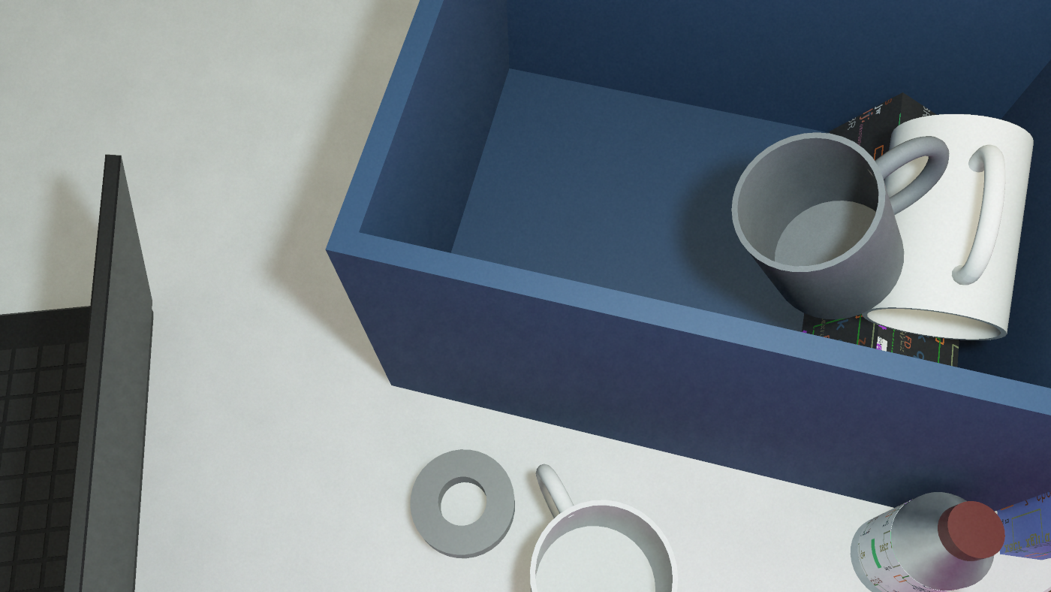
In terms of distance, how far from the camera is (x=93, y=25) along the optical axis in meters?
0.769

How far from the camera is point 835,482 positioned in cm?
58.2

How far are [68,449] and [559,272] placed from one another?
0.365m

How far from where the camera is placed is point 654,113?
0.725 m

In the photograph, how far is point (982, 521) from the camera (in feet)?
1.566

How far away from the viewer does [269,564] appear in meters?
0.590

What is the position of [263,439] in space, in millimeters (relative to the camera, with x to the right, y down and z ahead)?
(-184, 101, 624)

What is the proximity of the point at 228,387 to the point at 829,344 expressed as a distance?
42.2 cm

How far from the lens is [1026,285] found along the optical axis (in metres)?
0.550

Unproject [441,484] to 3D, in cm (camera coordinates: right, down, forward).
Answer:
(-5.6, 12.5, 59.1)

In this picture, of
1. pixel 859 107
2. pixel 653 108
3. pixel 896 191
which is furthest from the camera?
pixel 653 108

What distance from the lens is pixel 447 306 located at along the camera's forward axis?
18.36 inches

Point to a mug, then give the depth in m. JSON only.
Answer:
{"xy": [598, 546], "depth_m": 0.589}

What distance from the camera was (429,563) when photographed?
590 mm

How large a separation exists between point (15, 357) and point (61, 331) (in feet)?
0.113

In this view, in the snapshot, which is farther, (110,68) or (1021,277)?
(110,68)

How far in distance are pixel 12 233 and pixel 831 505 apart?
640 millimetres

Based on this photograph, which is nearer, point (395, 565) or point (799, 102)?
point (395, 565)
